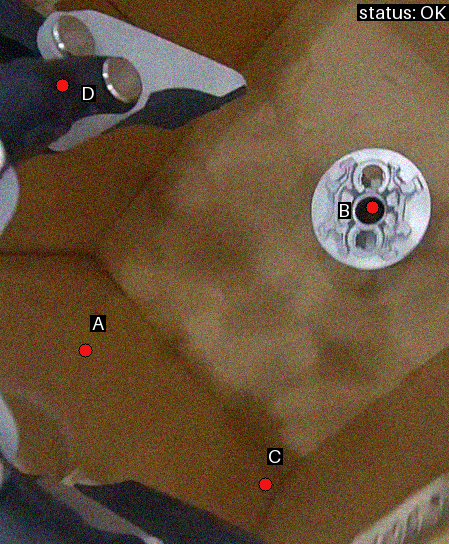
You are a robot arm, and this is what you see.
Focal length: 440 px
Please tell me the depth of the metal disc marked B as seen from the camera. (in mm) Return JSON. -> {"estimate_mm": 228}
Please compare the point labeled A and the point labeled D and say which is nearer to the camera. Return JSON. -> {"estimate": "point labeled D"}
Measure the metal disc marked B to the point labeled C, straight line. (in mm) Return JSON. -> {"estimate_mm": 181}
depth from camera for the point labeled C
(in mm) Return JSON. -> {"estimate_mm": 267}
